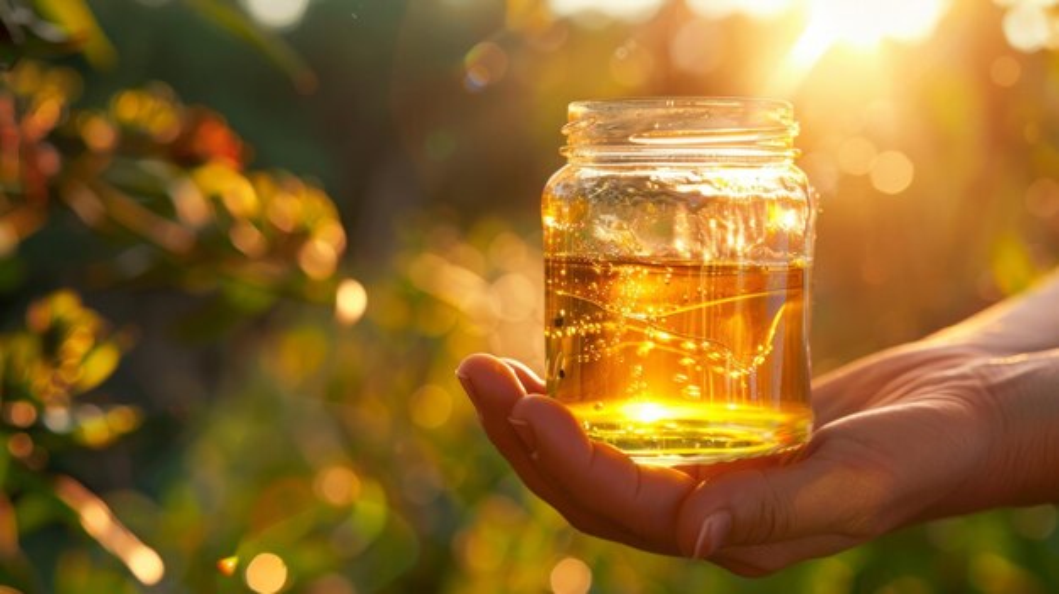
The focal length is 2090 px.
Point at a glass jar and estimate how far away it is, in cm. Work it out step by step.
Position in the image: (680, 278)
Endpoints: (670, 99), (691, 461)
Span in pixels = √((691 − 670)² + (461 − 99)²) = 363 px
Real span ≈ 9.9 cm
Depth = focal length × real span / span in pixels = 2090 × 9.9 / 363 = 57.0 cm
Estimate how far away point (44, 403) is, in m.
0.554
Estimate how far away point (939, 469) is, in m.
0.556
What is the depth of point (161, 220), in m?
0.621
